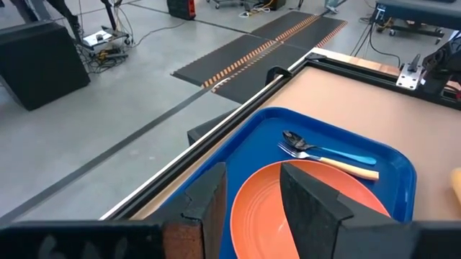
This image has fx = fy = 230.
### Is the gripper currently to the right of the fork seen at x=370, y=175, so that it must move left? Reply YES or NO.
NO

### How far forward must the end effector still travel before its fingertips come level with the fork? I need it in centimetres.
31.2 cm

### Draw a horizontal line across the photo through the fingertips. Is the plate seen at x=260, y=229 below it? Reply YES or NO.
YES

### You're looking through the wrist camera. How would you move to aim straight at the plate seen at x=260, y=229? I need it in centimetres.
right 3.6 cm and down 23.3 cm

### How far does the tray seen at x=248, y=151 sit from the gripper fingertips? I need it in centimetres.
43.7 cm

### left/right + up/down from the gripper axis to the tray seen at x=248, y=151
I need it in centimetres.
right 2.6 cm and down 17.4 cm

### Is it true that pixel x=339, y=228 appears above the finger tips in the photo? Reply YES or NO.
NO

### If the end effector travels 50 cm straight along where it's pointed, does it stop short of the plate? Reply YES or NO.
NO

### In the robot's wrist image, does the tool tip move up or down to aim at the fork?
down

